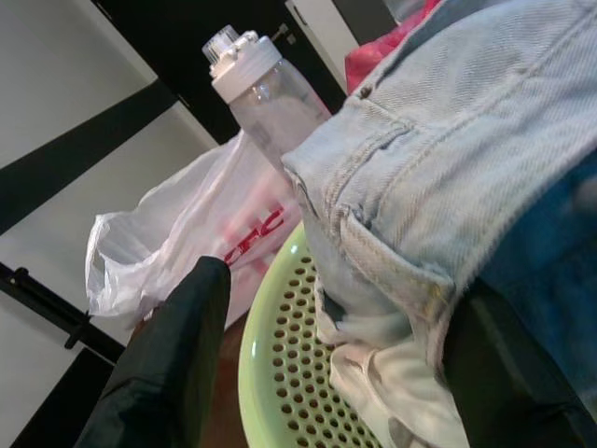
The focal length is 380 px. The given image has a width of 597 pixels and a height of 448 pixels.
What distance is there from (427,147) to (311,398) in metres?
0.173

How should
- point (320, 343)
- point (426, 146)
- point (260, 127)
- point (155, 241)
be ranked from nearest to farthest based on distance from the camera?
point (426, 146) < point (320, 343) < point (260, 127) < point (155, 241)

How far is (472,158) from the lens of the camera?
81 mm

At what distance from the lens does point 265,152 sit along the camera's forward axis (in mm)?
345

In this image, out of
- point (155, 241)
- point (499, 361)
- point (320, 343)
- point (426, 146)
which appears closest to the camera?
point (499, 361)

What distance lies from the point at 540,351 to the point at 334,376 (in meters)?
0.160

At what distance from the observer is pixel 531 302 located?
10.2 cm

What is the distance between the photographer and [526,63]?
88 millimetres

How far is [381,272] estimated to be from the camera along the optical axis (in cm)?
8.0

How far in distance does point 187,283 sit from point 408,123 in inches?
2.85

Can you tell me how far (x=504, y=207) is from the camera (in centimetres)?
7.1

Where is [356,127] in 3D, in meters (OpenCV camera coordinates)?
(0.018, -0.031, 0.126)

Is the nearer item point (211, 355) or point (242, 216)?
point (211, 355)

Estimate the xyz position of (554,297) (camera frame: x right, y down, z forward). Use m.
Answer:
(0.067, 0.020, 0.101)

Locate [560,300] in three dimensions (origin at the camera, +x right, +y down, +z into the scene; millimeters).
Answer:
(68, 21, 100)

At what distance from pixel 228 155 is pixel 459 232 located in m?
0.345

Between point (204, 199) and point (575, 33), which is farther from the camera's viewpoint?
point (204, 199)

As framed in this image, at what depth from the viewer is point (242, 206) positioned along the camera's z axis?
0.411 metres

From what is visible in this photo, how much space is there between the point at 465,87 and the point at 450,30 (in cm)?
2.7

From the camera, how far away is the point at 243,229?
41.7 centimetres

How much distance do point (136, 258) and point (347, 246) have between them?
477 mm

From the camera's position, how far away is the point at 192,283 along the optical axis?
0.285 feet

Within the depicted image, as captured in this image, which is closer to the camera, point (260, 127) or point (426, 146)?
point (426, 146)
